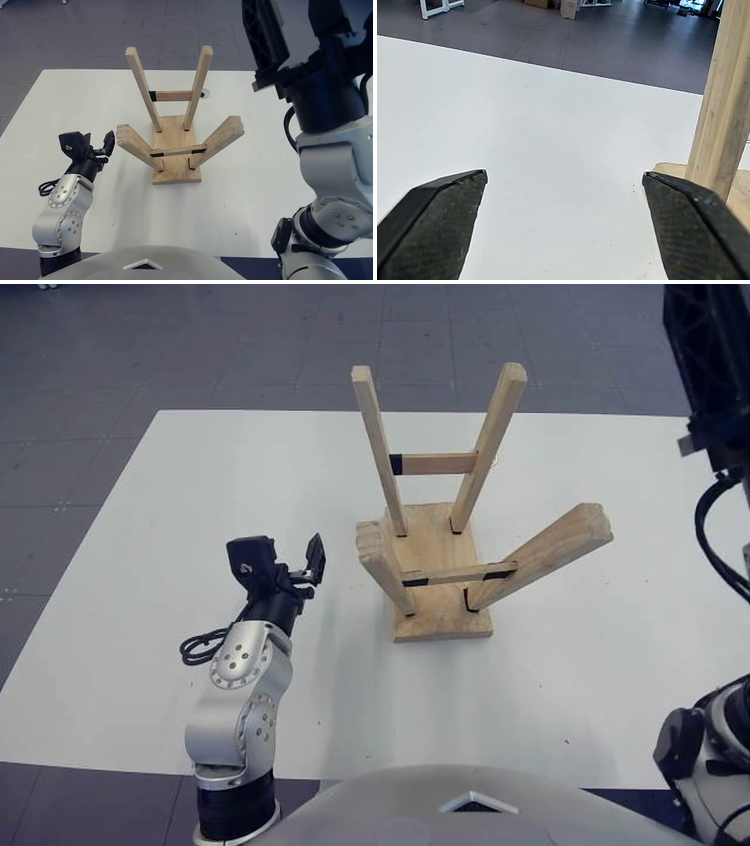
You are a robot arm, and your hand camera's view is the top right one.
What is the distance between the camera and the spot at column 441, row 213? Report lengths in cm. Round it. Roughly 7cm.
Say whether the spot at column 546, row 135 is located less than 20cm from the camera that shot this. No.
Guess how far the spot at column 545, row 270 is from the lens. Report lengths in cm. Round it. Roughly 17cm.
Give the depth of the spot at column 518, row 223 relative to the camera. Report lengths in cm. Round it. Roughly 20cm.
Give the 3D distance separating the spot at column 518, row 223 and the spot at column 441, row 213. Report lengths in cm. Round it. Roughly 15cm.
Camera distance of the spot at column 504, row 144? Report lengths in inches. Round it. Roughly 12in.
